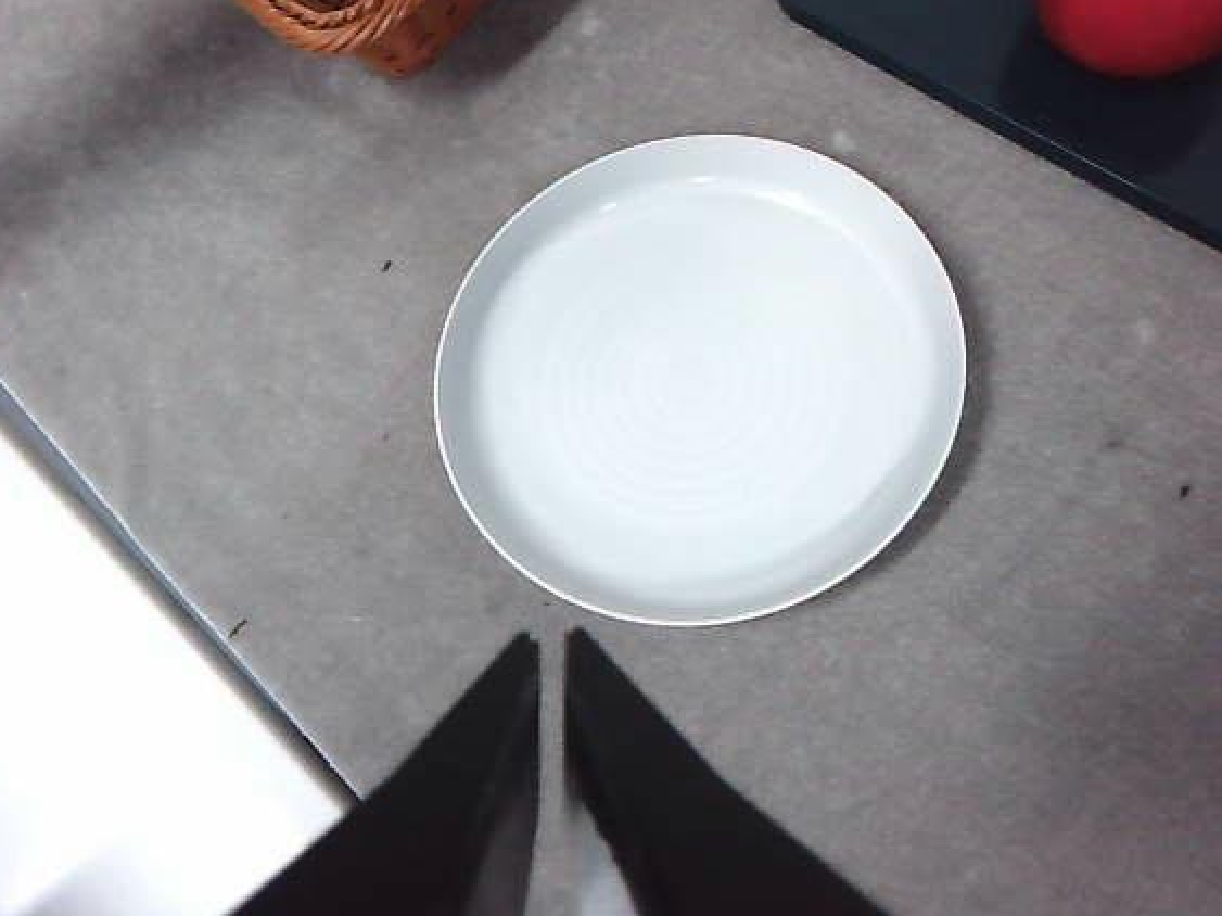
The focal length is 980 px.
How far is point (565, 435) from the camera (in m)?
0.365
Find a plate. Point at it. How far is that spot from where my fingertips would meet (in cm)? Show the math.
Where the fingertips would meet: at (554, 664), depth ≈ 12.3 cm
Plate: at (699, 372), depth ≈ 36.0 cm
Forward = object depth − fingertip depth = 36.0 − 12.3 = 23.7 cm
Right of the fingertips ≈ 5.5 cm
Down from the fingertips ≈ -5.1 cm
Total distance = √(forward² + right² + down²) = √(23.7² + 5.5² + (-5.1)²) = 24.9 cm
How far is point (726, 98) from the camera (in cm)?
39.9
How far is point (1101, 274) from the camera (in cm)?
33.6
